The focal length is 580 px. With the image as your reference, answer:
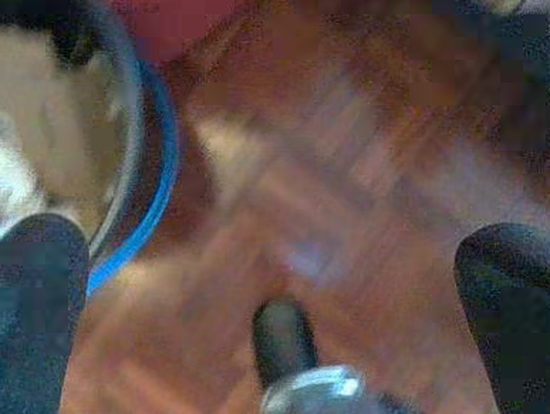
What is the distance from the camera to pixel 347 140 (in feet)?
2.224

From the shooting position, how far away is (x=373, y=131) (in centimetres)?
68.0

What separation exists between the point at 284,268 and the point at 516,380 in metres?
0.586

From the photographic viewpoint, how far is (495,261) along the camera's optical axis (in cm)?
9.2

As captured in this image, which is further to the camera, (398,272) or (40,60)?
(398,272)

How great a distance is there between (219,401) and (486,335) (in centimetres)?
61.3

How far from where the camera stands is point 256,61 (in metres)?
0.675

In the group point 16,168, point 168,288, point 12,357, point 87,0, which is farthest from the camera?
point 168,288

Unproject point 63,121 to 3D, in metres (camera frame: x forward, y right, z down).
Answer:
(0.482, -0.182, -0.073)

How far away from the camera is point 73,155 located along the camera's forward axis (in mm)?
499

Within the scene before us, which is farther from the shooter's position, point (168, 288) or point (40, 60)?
point (168, 288)

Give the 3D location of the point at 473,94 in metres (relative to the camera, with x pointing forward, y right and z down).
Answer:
(0.686, 0.228, -0.130)

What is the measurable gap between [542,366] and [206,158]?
23.82 inches

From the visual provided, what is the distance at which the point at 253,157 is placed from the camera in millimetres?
672

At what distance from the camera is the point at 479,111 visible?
2.253 ft

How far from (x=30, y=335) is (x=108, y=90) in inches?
16.23

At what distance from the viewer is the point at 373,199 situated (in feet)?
2.224
